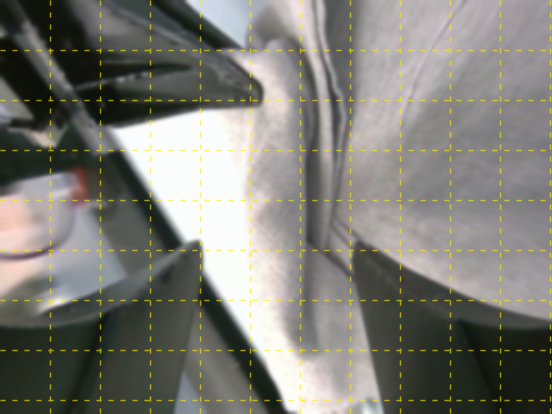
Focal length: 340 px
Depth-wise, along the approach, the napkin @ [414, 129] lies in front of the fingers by 1.5 in.
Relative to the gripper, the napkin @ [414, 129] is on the right.
